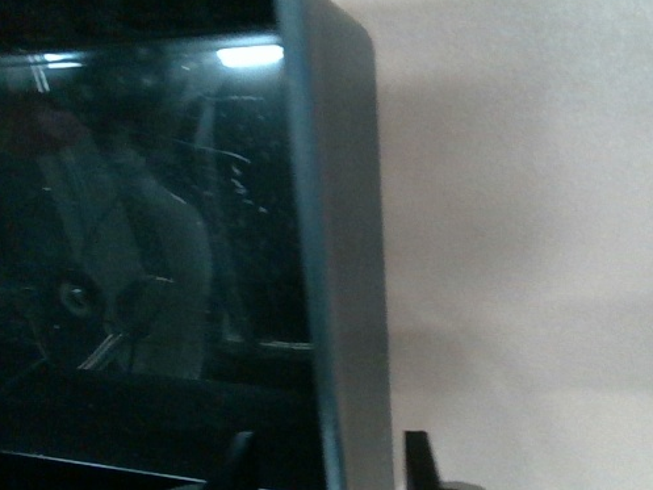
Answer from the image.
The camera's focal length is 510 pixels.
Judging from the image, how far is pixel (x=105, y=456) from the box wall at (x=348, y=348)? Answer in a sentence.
From pixel (x=105, y=456) to the box wall at (x=348, y=348) it is 8.8 in.
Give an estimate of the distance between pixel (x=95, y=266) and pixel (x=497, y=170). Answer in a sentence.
As the crow flies, pixel (x=95, y=266) to pixel (x=497, y=170) is 7.0 in.
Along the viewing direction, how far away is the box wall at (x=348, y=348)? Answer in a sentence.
The distance between the lens and the box wall at (x=348, y=348) is 4.5 in.
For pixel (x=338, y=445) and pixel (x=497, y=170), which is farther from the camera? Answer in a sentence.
Comparing how far pixel (x=338, y=445) and pixel (x=497, y=170) are from the camera, the farther is pixel (x=497, y=170).
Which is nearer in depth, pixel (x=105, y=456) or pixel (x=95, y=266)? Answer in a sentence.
Looking at pixel (x=105, y=456) and pixel (x=95, y=266), what sits nearer the lens is pixel (x=95, y=266).
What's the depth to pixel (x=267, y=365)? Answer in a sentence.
In camera coordinates, pixel (x=267, y=365) has a depth of 9.2 in.
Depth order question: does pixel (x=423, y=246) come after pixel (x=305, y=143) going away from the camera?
Yes.
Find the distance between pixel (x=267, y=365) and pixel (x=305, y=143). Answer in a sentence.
The 3D distance between pixel (x=267, y=365) and pixel (x=305, y=143) comes to 6.5 in.
